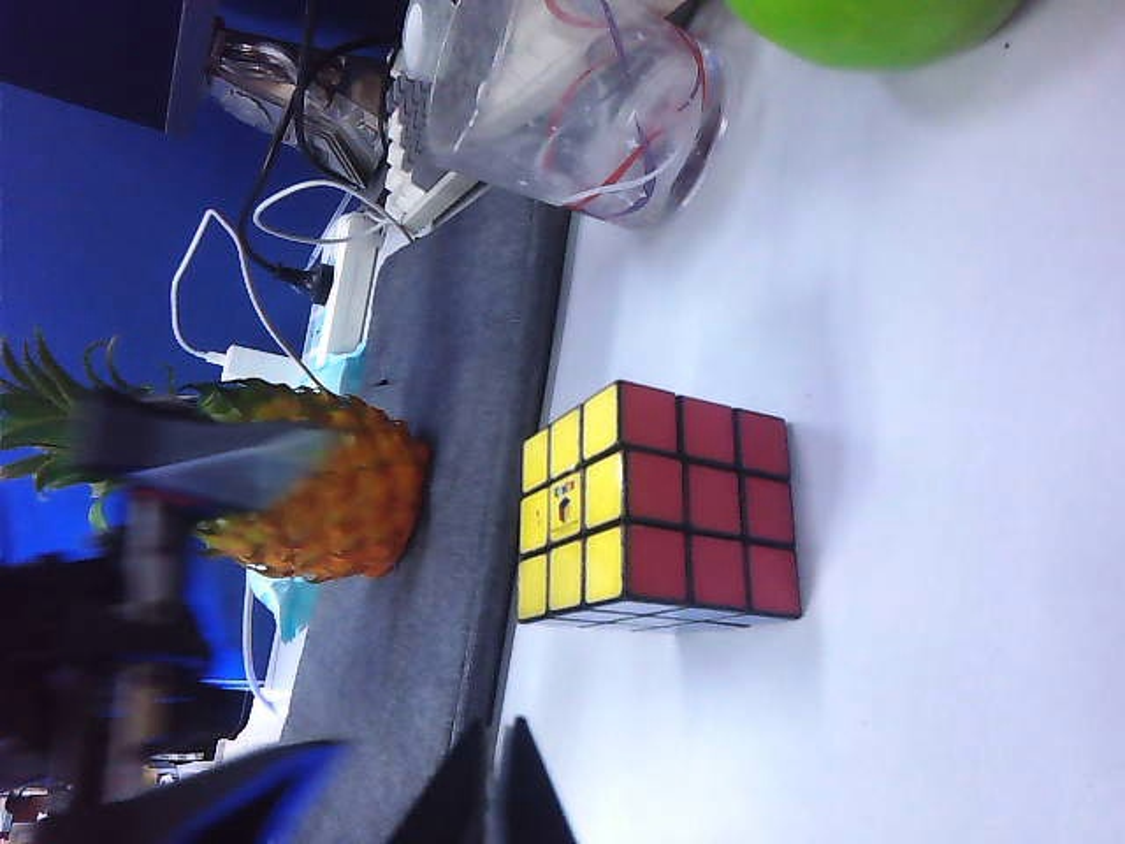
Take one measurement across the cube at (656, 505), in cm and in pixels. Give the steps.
Actual size ≈ 8.0 cm
Opposite edges: (523, 501), (792, 511)
Apparent size = √((792 - 523)² + (511 - 501)²) = 269 px
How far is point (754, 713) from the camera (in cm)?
22.7
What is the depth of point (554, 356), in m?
0.382
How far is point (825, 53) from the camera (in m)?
0.195
